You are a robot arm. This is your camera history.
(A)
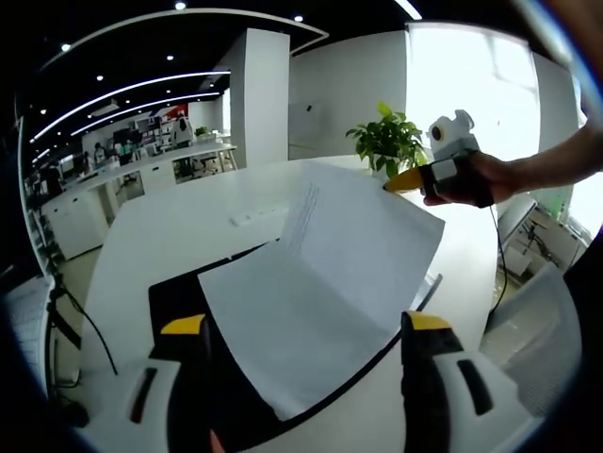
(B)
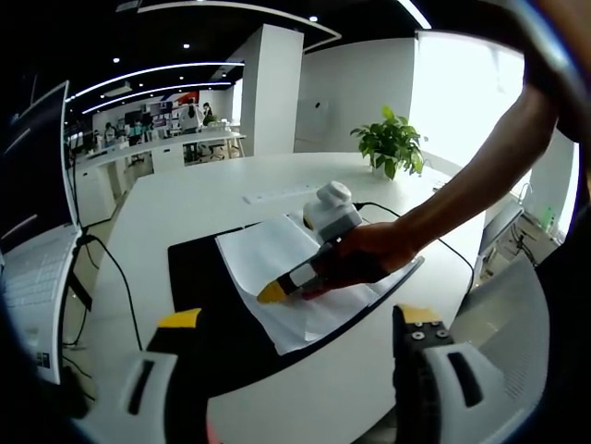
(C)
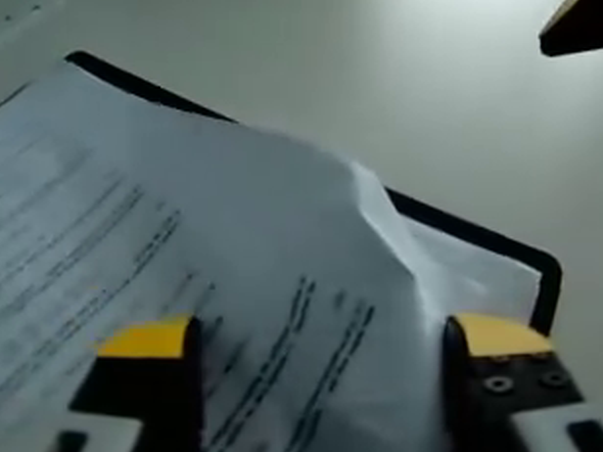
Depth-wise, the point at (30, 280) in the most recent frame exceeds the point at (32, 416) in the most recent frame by 0.03m.
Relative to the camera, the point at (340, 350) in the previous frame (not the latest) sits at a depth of 0.21m.
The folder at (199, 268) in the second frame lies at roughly 0.32m from the camera.
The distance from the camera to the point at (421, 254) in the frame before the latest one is 0.40m.
